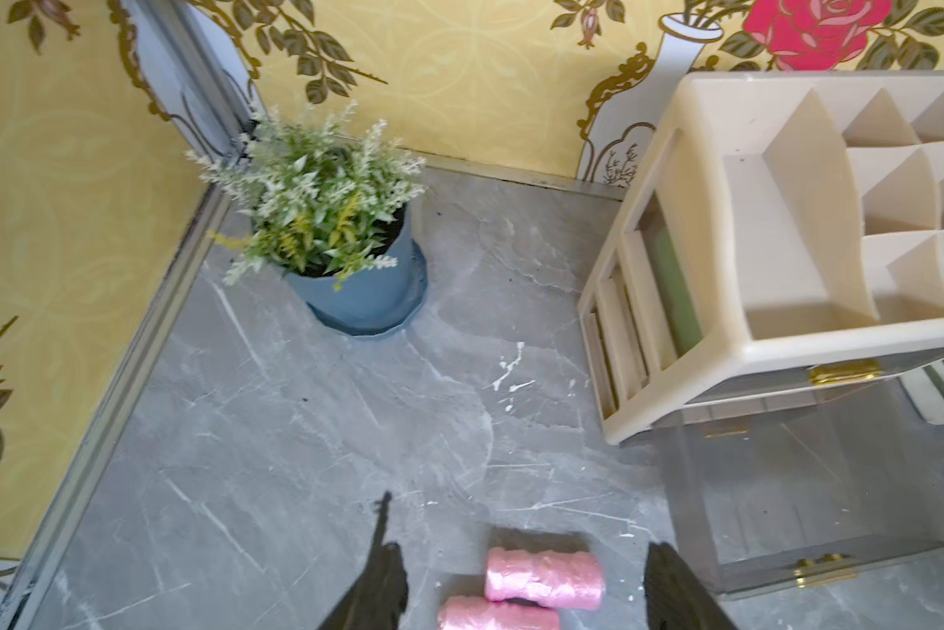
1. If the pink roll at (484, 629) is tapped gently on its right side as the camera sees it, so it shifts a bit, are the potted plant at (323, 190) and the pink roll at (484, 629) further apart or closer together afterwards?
closer together
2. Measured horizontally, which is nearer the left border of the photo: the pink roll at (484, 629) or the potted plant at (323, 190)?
the potted plant
